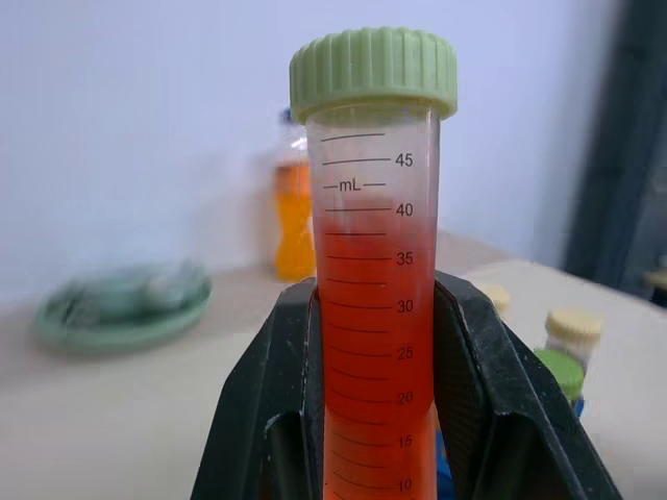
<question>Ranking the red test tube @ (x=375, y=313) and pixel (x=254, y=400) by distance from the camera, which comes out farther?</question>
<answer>red test tube @ (x=375, y=313)</answer>
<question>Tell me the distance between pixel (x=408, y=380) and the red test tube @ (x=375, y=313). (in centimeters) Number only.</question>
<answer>1.7</answer>
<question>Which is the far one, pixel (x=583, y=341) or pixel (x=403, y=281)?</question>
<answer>pixel (x=583, y=341)</answer>
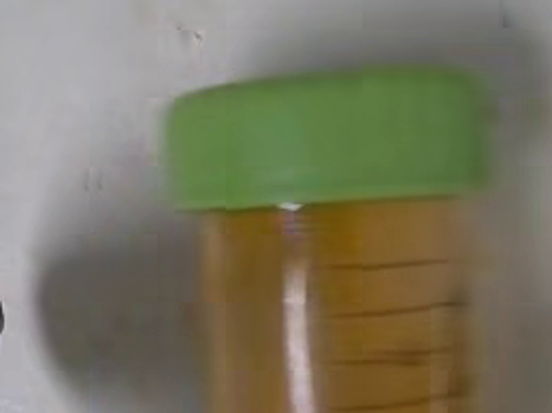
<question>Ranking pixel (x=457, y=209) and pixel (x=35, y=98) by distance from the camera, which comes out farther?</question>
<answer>pixel (x=35, y=98)</answer>
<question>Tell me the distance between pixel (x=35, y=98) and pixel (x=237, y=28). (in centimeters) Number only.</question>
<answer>2.7</answer>
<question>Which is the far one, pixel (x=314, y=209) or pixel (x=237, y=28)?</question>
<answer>pixel (x=237, y=28)</answer>
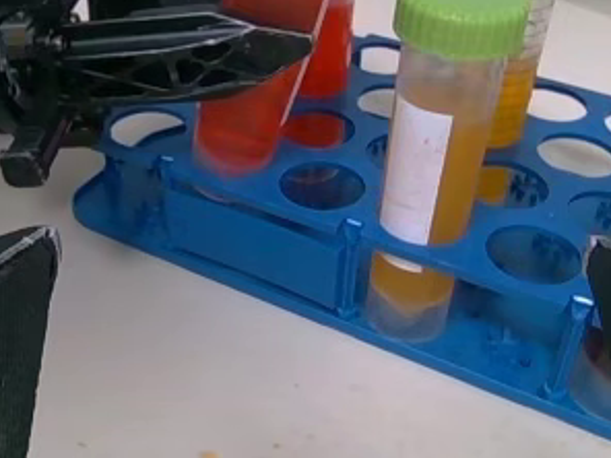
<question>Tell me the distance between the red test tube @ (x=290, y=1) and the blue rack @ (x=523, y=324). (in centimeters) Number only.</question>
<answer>12.8</answer>
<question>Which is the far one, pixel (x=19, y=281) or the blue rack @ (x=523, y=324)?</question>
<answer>blue rack @ (x=523, y=324)</answer>
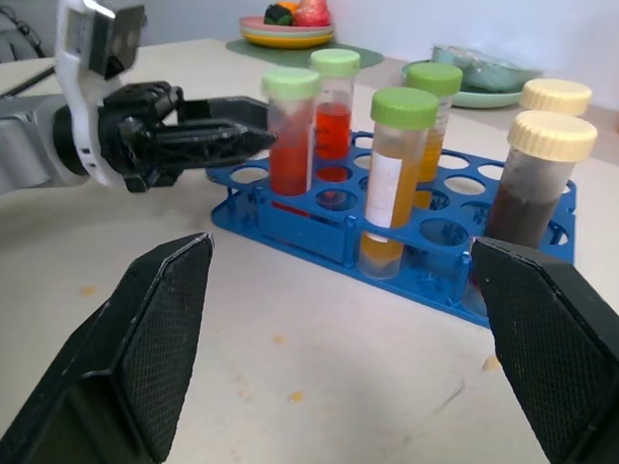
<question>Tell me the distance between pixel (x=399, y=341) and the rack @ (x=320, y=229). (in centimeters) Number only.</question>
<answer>8.4</answer>
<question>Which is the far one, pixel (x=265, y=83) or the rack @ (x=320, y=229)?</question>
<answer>rack @ (x=320, y=229)</answer>
